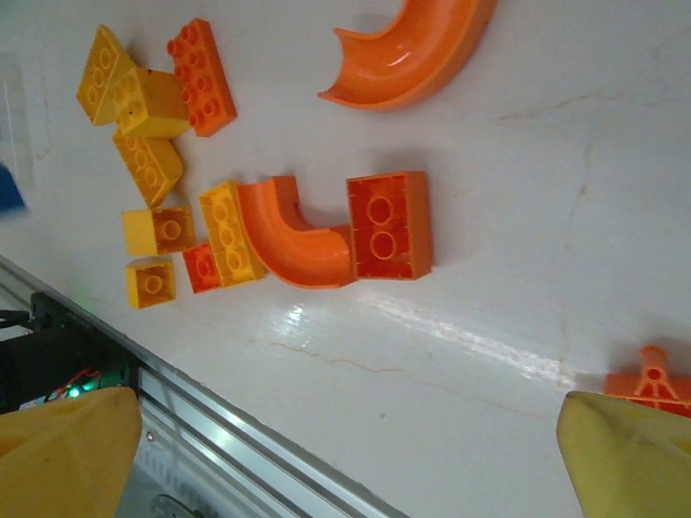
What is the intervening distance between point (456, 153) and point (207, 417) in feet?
0.903

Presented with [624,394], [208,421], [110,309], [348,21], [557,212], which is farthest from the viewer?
[110,309]

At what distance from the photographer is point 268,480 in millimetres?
306

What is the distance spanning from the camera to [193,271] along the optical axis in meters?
0.294

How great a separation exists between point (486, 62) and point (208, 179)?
0.618 feet

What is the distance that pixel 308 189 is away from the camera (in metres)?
0.240

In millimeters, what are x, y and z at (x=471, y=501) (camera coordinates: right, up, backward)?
(65, -124, -215)

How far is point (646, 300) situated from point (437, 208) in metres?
0.090

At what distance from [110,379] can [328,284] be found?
29.7 centimetres

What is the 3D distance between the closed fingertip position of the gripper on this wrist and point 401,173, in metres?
0.115

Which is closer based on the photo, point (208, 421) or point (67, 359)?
point (208, 421)

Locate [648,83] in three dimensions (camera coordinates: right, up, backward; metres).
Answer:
(0.107, 0.062, -0.148)

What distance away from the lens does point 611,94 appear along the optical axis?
0.154 metres

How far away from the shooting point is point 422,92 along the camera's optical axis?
18.1 centimetres

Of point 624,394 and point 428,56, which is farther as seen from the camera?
point 428,56

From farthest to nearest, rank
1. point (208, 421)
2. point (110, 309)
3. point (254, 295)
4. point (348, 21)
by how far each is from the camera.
point (110, 309) > point (208, 421) > point (254, 295) > point (348, 21)

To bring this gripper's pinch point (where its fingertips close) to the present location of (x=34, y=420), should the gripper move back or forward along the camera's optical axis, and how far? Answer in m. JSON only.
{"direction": "back", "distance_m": 0.019}

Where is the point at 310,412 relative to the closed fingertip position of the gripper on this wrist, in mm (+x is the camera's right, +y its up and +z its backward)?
(-22, -64, -175)

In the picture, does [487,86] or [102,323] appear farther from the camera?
[102,323]

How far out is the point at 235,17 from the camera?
0.818 feet

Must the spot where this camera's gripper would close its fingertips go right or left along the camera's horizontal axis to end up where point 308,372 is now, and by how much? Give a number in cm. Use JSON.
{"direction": "left", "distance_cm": 2.3}

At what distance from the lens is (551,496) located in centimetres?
19.1

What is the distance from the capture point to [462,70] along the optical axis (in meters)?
0.183

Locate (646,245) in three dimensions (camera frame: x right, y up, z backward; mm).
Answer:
(112, 5, -156)

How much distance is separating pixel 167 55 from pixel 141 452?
1.175 ft

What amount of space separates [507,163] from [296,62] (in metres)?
0.127

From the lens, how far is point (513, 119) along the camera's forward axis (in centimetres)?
17.4
